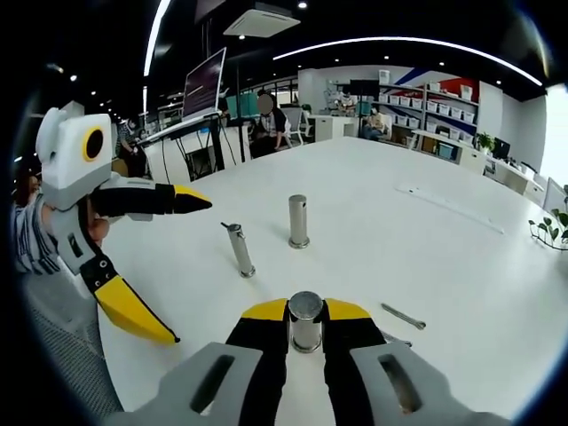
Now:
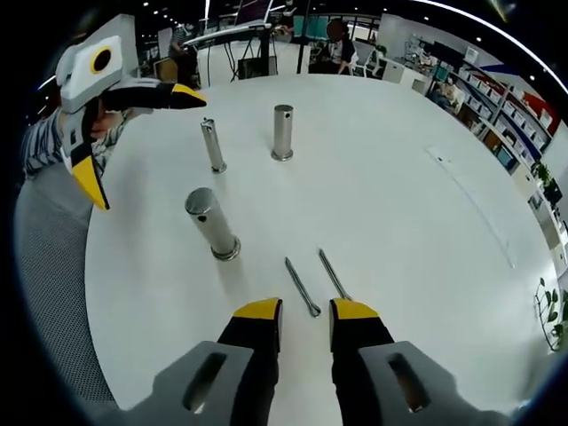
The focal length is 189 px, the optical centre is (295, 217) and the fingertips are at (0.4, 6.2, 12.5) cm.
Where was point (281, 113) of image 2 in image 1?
[297, 203]
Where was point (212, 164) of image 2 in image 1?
[241, 269]
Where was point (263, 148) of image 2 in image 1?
[278, 240]
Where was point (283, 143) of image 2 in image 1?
[301, 231]
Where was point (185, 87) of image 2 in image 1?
[186, 188]
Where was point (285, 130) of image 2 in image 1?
[301, 219]
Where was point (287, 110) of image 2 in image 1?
[302, 200]
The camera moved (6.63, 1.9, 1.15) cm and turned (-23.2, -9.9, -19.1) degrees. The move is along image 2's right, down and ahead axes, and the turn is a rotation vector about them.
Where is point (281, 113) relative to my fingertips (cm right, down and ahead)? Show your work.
Match in image 1: (297, 203)
Lens distortion: noticeable, but triangulation still works here
Corrected for the turn = (297, 203) rotated by (23.2, 9.9, 19.1) degrees = (351, 127)
Disparity in x = 351 - 281 = 70 px
Pixels from centre = 351 - 295 = 56 px
Depth = (focal length * move right - pixels from centre * move ahead) / disparity = (189 * 6.63 - 56 * 1.15) / 70 = (1253.07 - 64.4) / 70 = 1188.67 / 70 = 17.0 cm
Right of the camera ≈ -1.4 cm
Down from the camera ≈ -10.6 cm
Offset = (right, down, depth) - fingertips = (-1.4, -10.6, 17.0) - (0.4, 6.2, 12.5) = (-1.8, -16.8, 4.5) cm
If I closed now, would that point be between the fingertips? no
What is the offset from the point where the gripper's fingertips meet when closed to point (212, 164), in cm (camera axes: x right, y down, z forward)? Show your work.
Match in image 1: (241, 269)
Lens distortion: too large to triangulate
Depth by eye ≈ 19.0 cm
Right of the camera ≈ -9.2 cm
Down from the camera ≈ -5.9 cm
Offset = (right, down, depth) - fingertips = (-9.2, -5.9, 19.0) - (0.4, 6.2, 12.5) = (-9.6, -12.1, 6.5) cm
If I closed now, would that point be between the fingertips? no
